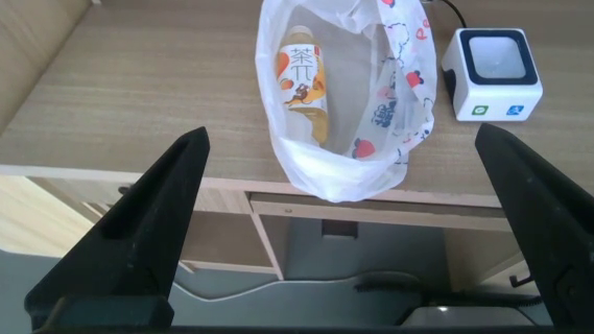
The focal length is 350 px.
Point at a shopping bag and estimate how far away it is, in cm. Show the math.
Location: (394, 115)
Edges: (258, 80), (436, 80)
Apparent span = 436 - 258 = 178 px
True span ≈ 21.2 cm
Depth = focal length · true span / apparent span = 350 · 21.2 / 178 = 41.7 cm
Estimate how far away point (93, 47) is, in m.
0.540
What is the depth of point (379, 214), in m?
0.506
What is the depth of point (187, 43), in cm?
54.5
